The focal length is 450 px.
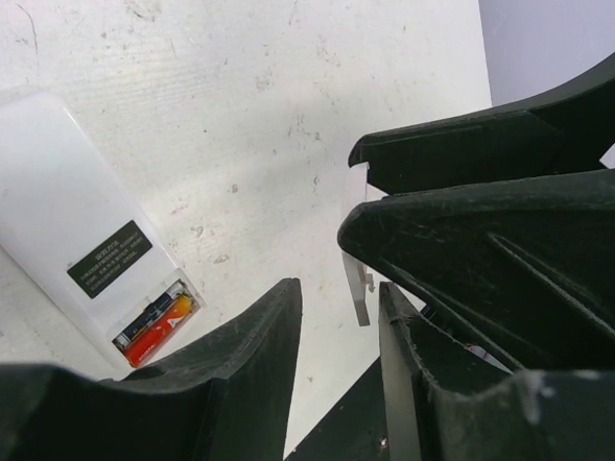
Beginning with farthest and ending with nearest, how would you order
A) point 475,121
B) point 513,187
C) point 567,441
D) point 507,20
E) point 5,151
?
point 507,20 > point 5,151 > point 475,121 > point 513,187 > point 567,441

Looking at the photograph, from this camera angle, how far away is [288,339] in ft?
0.391

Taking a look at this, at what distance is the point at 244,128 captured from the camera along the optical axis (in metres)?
0.296

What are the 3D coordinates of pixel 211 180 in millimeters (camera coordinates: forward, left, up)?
(278, 56, 29)

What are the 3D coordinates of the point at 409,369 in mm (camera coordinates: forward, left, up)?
(75, -17, -24)

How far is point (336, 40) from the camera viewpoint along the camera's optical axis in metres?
0.364

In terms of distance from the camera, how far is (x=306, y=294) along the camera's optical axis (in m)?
0.340

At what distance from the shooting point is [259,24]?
0.305 m

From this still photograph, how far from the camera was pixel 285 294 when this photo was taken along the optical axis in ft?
0.412

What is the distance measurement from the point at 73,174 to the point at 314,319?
0.656 feet

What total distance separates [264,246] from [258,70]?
0.383 feet

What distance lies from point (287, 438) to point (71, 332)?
0.176 m

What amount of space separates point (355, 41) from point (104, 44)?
21.8 cm

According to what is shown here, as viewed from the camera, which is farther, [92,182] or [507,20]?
[507,20]

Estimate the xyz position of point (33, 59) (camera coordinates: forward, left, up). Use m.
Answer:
(0.210, 0.118, 0.074)

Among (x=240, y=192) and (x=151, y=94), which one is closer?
(x=151, y=94)

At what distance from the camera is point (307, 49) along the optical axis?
33.9 centimetres

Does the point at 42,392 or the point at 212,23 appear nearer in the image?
the point at 42,392

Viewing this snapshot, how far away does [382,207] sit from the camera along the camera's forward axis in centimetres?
10.7

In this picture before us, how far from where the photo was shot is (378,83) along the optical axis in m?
0.409

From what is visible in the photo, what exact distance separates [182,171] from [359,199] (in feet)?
0.467

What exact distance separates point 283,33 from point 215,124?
3.66 inches

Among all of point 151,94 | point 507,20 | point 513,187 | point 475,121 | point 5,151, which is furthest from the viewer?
point 507,20
